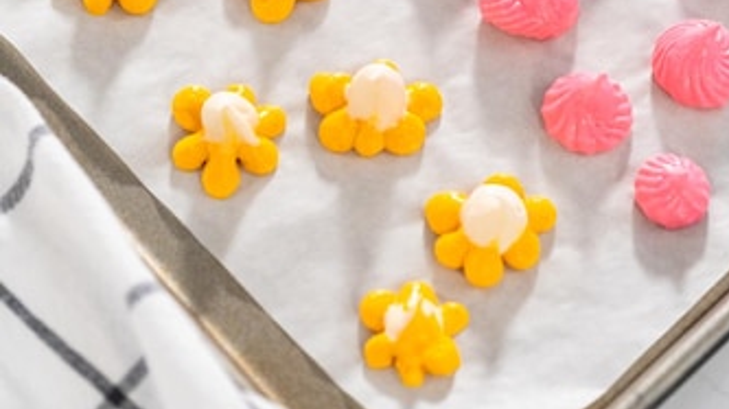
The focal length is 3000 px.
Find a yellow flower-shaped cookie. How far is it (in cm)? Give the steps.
Location: (489, 228)
Endpoints: (434, 243), (557, 215)
Span in pixels = √((557 − 434)² + (243 − 215)²) = 126 px
Physical span ≈ 3.4 cm
Depth = focal length × physical span ÷ span in pixels = 3000 × 3.4 ÷ 126 = 81.0 cm
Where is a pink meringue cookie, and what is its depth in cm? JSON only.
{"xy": [530, 1], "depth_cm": 86.5}
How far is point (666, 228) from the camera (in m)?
0.83
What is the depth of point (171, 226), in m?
0.82
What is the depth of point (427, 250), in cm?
82.5
